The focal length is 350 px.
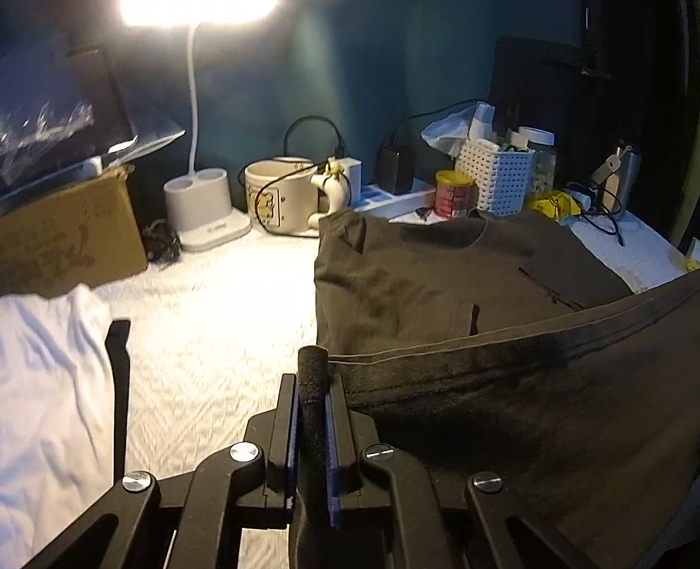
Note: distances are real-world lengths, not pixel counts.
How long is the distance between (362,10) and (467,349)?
1.313 feet

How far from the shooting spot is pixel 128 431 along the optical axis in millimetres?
199

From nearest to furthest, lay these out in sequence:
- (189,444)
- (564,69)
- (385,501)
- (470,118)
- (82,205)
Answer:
(385,501), (189,444), (82,205), (470,118), (564,69)

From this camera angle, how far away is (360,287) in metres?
0.318

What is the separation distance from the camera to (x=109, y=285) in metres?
0.323

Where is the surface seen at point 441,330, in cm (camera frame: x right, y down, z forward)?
(8.4, 4.1, 30.7)

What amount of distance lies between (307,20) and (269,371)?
1.248 ft

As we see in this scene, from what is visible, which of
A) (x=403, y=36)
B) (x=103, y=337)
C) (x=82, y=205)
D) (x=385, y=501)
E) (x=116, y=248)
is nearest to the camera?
(x=385, y=501)

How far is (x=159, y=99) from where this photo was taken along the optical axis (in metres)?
0.324

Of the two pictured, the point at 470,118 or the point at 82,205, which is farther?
the point at 470,118

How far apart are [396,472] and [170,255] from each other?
0.393 metres

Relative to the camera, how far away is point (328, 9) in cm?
30.9

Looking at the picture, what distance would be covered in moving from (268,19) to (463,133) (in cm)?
32.2

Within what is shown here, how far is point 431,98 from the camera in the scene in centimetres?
44.7

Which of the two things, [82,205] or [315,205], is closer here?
[82,205]

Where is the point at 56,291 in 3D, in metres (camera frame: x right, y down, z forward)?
(-0.325, 0.004, 0.283)

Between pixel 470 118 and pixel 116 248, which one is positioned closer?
pixel 116 248

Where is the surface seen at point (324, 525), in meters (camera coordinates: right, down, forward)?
(-0.006, 0.076, 0.090)

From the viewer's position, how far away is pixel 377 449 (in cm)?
8.1

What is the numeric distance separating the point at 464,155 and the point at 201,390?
1.589 ft

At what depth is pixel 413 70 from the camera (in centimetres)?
41.6

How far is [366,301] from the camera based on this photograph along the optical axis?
31.5 centimetres

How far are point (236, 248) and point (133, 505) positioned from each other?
1.253 feet
